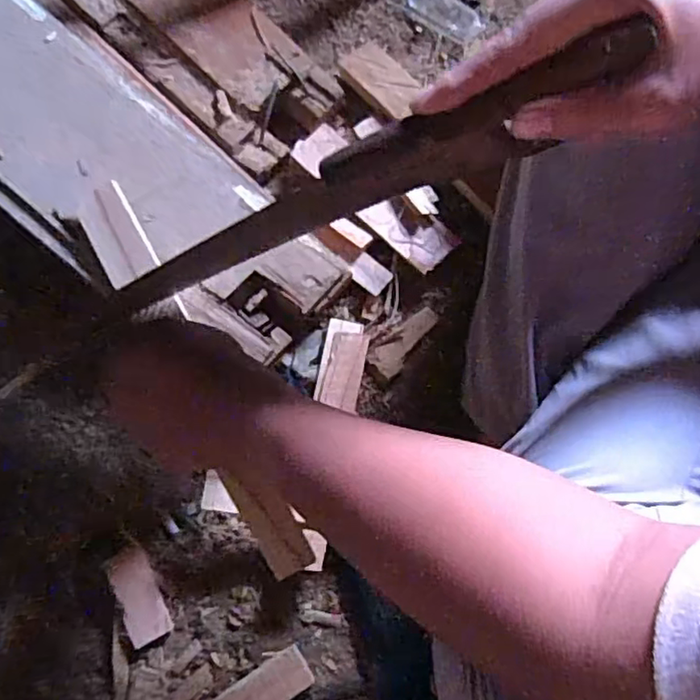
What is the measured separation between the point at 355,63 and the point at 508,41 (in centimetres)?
41.9

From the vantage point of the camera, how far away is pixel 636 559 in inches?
8.78

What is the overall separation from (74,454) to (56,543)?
8.0 cm

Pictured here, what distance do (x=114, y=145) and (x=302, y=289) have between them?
0.177 m

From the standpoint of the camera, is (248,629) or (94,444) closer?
(248,629)

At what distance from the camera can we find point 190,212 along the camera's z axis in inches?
18.43

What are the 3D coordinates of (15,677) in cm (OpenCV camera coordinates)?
(-27.7, 27.4, 53.9)

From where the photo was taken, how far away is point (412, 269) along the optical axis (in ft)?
1.927

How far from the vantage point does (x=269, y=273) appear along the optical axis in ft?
1.518

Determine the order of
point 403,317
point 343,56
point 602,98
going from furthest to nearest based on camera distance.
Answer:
point 343,56 > point 403,317 > point 602,98

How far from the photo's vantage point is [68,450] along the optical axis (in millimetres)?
593

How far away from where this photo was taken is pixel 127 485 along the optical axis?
583 millimetres

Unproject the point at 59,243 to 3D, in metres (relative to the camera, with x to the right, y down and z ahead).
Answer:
(-0.204, -0.076, 0.449)

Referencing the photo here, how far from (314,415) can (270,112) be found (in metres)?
0.408

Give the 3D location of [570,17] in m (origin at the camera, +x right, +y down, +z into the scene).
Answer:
(0.104, -0.156, 0.272)

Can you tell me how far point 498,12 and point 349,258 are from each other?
36.2 centimetres

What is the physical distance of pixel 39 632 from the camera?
543 mm

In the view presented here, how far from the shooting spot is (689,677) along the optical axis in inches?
7.16

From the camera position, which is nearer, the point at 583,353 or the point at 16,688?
the point at 583,353

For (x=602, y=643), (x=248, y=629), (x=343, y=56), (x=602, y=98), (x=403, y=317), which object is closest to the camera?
(x=602, y=643)

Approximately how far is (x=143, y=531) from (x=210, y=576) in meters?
0.074

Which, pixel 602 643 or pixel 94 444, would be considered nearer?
pixel 602 643

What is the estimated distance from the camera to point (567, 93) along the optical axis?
0.281 metres
